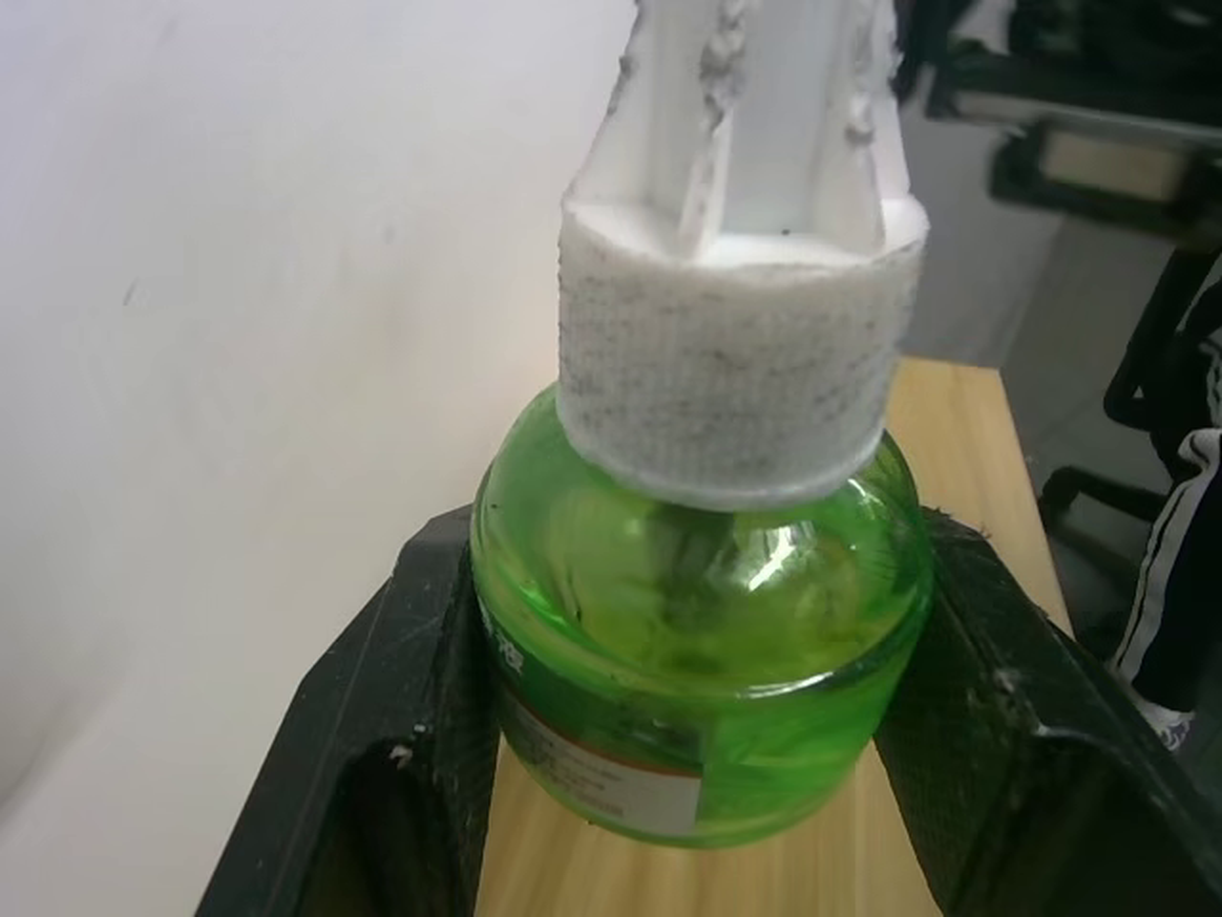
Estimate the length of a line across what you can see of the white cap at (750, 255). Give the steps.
Actual span ≈ 2.6 cm
Endpoints: (560, 255), (921, 255)
Apparent span = 921 − 560 = 361 px
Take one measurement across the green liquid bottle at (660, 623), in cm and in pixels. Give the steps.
Actual span ≈ 3.8 cm
Endpoints: (482, 599), (907, 658)
Apparent span = √((907 − 482)² + (658 − 599)²) = 429 px
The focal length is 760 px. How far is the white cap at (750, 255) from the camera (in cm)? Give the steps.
Distance = focal length × actual span ÷ apparent span = 760 × 2.6 ÷ 361 = 5.5 cm
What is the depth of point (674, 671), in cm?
6.0
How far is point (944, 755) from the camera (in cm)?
6.7
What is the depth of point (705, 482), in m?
0.056
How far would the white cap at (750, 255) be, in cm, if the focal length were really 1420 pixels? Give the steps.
Distance = focal length × actual span ÷ apparent span = 1420 × 2.6 ÷ 361 = 10.2 cm
